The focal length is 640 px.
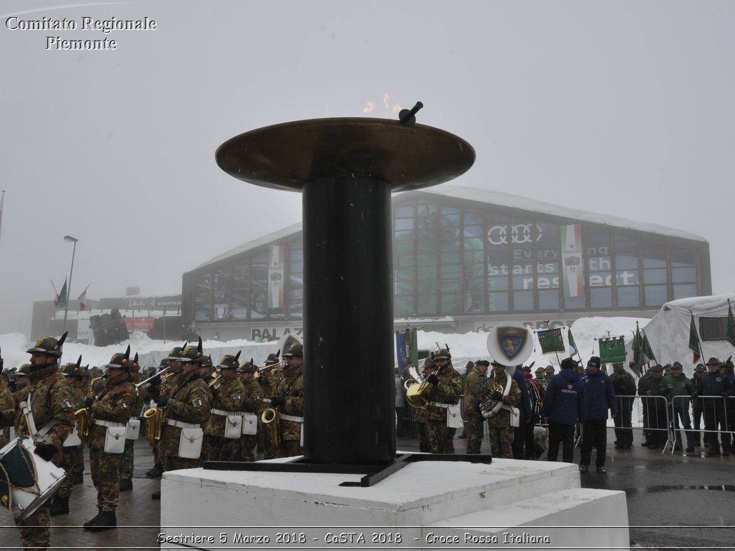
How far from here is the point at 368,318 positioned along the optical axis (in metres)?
4.54

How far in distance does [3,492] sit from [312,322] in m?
2.78

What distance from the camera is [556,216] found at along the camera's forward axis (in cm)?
3984

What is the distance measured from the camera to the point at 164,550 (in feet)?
14.2

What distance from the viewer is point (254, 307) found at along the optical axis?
4622 cm

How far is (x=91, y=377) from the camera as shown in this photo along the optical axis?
1676 cm

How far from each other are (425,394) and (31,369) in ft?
13.9

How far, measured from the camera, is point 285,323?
44797 mm

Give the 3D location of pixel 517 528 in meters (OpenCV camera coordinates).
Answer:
(0.79, 1.34, 3.41)

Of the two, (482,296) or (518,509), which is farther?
(482,296)

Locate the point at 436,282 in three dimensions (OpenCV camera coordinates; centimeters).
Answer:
(454, 48, 4235)

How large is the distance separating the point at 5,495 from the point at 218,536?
2112 millimetres

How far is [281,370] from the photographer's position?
1203cm

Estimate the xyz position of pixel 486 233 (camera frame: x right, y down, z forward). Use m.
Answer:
(7.70, -2.72, 41.64)

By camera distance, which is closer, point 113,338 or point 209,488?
point 209,488

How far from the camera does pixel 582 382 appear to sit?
482 inches

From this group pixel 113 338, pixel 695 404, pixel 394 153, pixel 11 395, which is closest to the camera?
pixel 394 153

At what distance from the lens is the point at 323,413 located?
4.55 metres

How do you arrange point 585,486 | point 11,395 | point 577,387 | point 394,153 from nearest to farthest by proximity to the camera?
1. point 394,153
2. point 11,395
3. point 585,486
4. point 577,387

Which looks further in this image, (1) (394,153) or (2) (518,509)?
(1) (394,153)

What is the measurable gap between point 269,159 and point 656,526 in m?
5.81

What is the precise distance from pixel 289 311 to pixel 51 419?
3842cm

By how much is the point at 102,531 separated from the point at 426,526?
18.0ft
